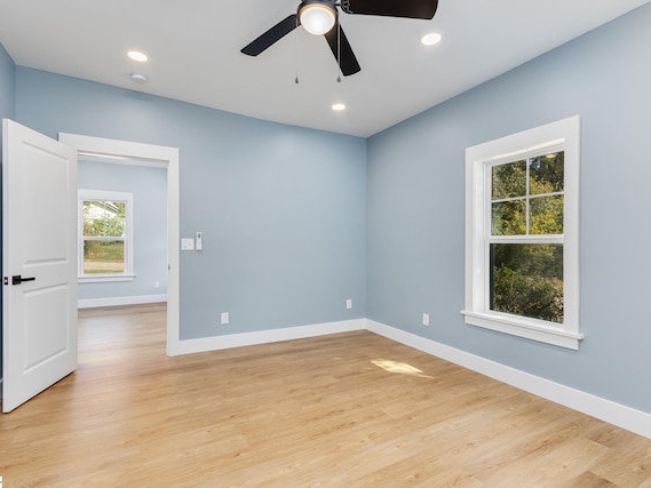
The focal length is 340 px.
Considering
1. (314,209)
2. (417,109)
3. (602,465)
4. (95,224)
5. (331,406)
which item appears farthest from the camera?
(95,224)

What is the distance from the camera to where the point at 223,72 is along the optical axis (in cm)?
310

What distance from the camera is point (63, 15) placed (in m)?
2.39

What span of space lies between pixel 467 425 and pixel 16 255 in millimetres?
3399

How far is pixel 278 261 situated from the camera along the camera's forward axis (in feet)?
14.2

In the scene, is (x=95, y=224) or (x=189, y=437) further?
(x=95, y=224)

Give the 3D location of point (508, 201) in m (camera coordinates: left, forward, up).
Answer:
(-1.71, 3.15, 0.39)

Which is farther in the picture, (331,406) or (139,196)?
(139,196)

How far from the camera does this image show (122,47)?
2.75m

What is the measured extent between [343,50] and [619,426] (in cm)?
304

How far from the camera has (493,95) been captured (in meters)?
3.09

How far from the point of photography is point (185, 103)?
379cm

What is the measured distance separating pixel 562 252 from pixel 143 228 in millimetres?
7113

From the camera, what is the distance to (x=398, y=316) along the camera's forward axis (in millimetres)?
4265

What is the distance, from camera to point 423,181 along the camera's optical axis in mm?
3891

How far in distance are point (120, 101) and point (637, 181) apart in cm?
439

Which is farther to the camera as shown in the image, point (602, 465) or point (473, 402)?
point (473, 402)

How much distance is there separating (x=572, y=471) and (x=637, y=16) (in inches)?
110

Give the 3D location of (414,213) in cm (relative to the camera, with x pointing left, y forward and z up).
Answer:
(-106, 402, 37)

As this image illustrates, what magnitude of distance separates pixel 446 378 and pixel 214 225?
9.52 ft

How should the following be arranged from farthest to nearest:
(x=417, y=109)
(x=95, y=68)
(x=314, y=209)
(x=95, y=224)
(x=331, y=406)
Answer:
1. (x=95, y=224)
2. (x=314, y=209)
3. (x=417, y=109)
4. (x=95, y=68)
5. (x=331, y=406)

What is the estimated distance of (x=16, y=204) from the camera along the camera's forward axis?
2.53 meters

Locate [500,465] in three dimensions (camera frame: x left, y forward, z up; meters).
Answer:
(-0.97, 1.87, -1.23)
